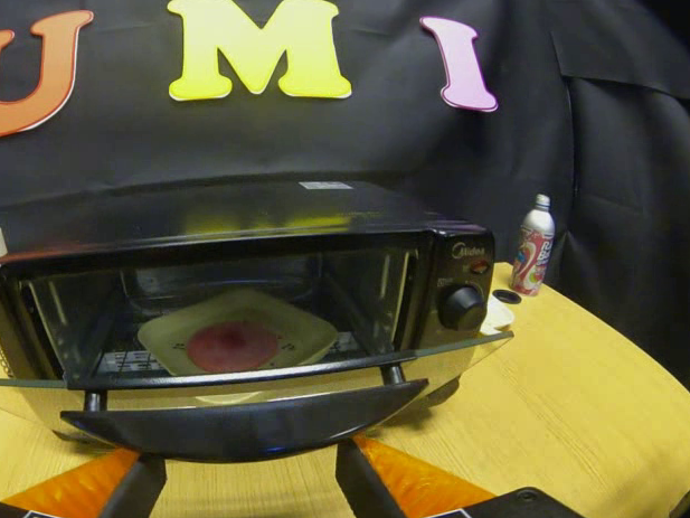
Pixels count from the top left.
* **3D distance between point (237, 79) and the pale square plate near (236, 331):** 476 millimetres
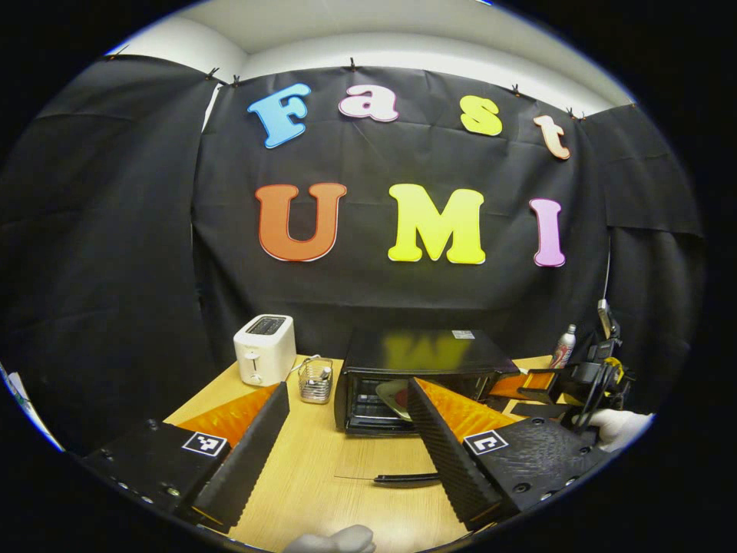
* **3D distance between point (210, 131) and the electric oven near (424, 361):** 1061 millimetres
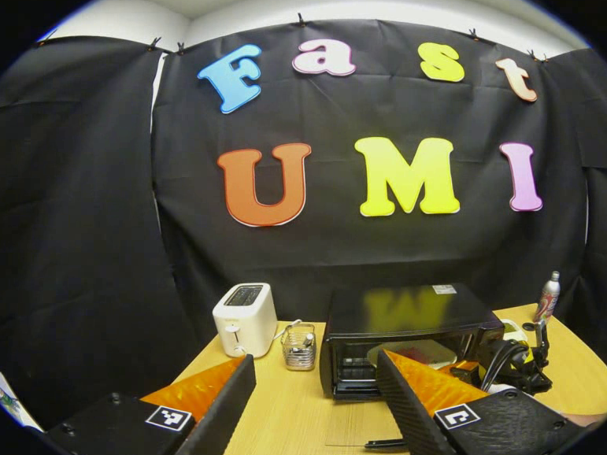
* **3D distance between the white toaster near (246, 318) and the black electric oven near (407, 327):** 330 millimetres
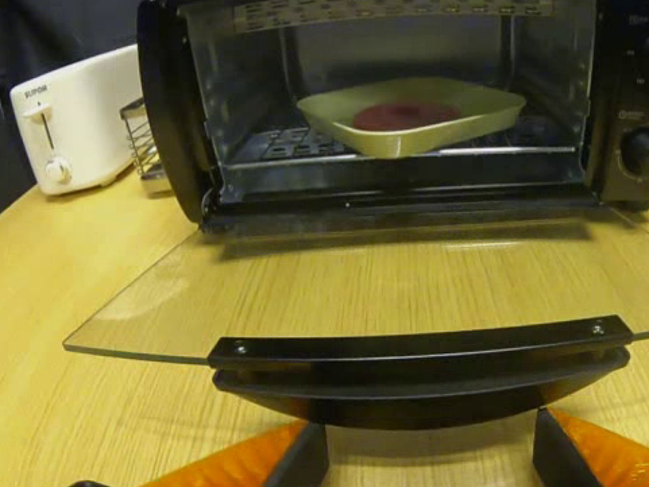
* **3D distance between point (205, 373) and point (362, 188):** 153 millimetres
